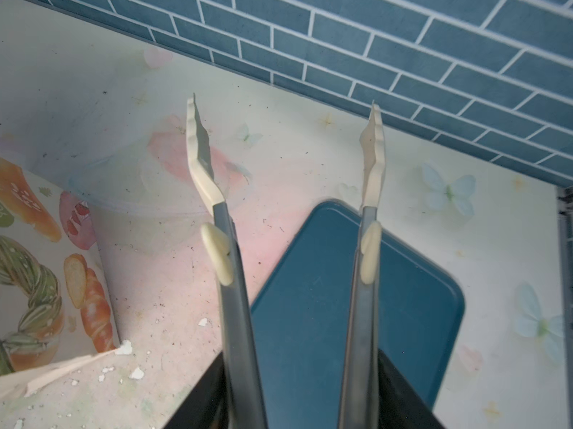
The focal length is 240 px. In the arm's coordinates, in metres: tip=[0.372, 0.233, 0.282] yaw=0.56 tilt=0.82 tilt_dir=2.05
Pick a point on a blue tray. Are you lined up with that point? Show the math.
Blue tray: at (302, 303)
Going straight down, the gripper lands at: (278, 330)
Error right in the picture ≈ 0.032 m
Error up in the picture ≈ 0.033 m
Picture right, in the arm's axes = (cos(yaw), sin(yaw)) = (cos(0.56), sin(0.56)) = (0.847, 0.531)
Picture up, in the arm's axes = (-sin(yaw), cos(yaw)) = (-0.531, 0.847)
Move = error right * picture right + error up * picture up = 0.032 * (0.847, 0.531) + 0.033 * (-0.531, 0.847) = (0.010, 0.045) m
Target = tip + move = (0.372, 0.233) + (0.010, 0.045) = (0.382, 0.278) m
Distance to move = sqrt(0.010^2 + 0.045^2) = 0.046 m
Lined up (within 0.02 m)? 0.046 >= 0.02, so no
